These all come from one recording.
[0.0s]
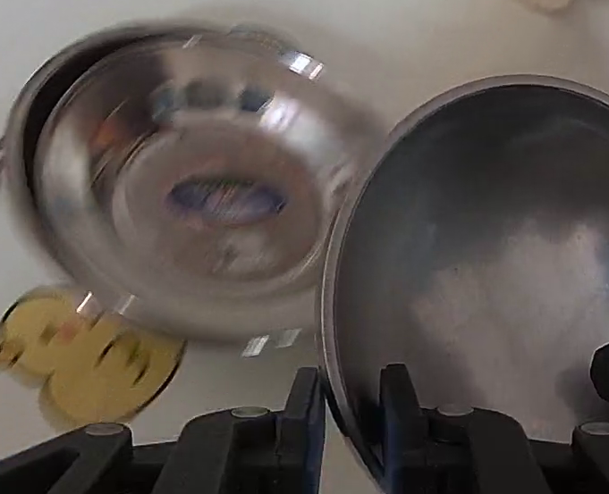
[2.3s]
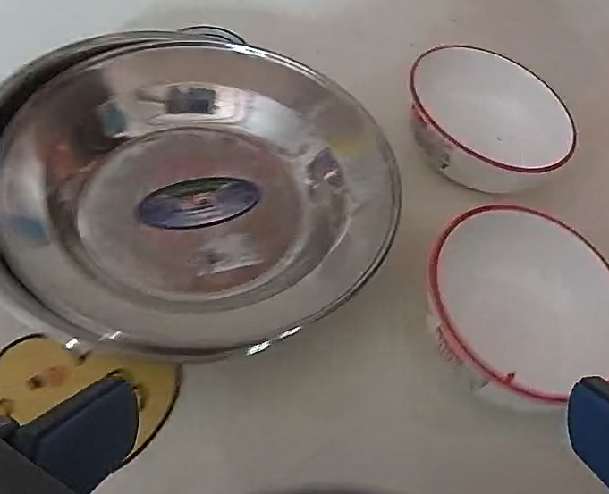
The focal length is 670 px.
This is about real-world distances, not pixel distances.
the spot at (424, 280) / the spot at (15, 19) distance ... 10.0 inches
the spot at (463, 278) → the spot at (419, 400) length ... 2.4 inches
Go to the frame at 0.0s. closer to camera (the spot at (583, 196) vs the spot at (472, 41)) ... the spot at (583, 196)
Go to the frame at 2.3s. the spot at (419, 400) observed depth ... 9.8 inches
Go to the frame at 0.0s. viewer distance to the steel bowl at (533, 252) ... 7.4 inches
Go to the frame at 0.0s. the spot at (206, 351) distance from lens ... 10.2 inches
